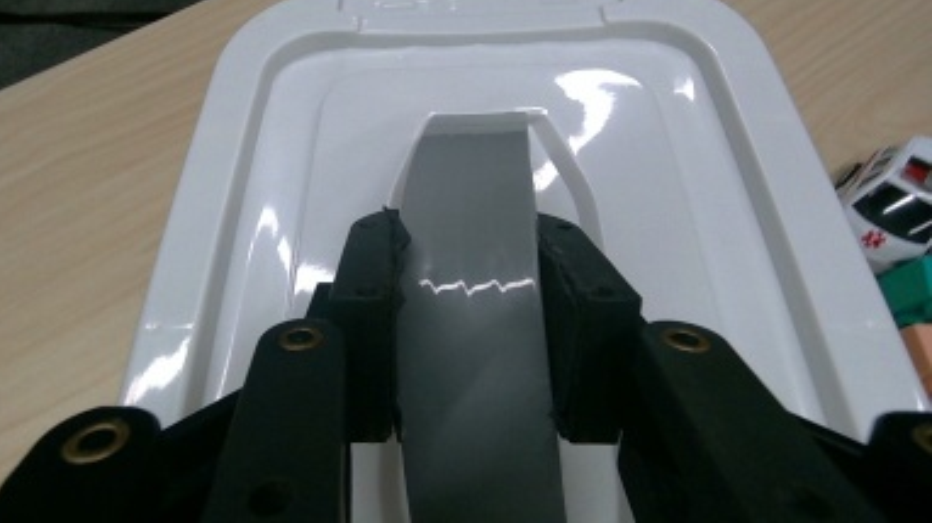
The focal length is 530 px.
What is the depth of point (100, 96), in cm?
34.7
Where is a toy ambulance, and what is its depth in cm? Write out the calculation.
Location: (884, 188)
Endpoints: (878, 150), (918, 257)
Size in the image = sqrt((918 - 878)^2 + (257 - 150)^2) = 114 px
Real size: about 5.7 cm
Distance from the camera = focal length * real size / size in the image = 530 * 5.7 / 114 = 26.5 cm
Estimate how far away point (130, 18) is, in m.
1.35
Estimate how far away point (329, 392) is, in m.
0.06
